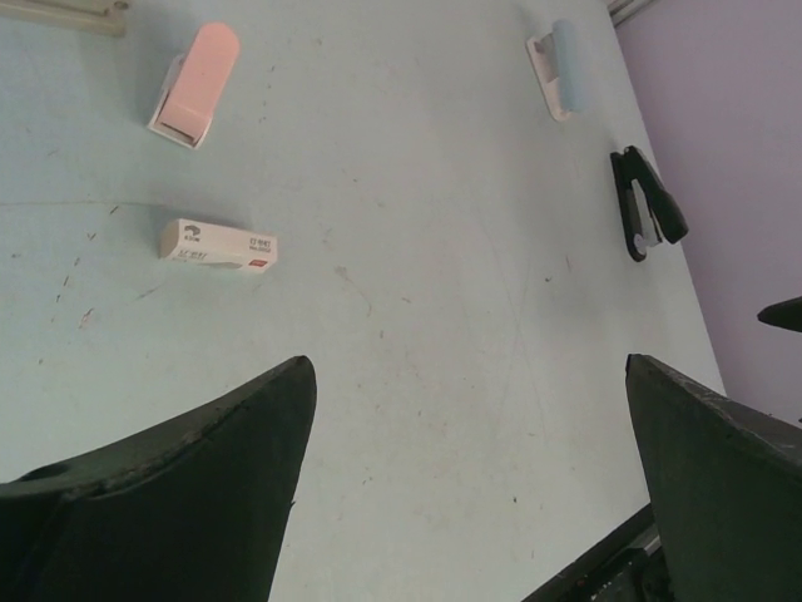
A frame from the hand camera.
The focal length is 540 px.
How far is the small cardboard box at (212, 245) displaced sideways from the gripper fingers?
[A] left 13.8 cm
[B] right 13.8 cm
[A]
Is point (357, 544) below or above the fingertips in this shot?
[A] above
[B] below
[B]
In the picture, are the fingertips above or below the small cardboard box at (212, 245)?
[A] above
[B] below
[B]
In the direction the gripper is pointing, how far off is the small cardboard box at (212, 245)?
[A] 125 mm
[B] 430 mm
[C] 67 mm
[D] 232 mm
[A]
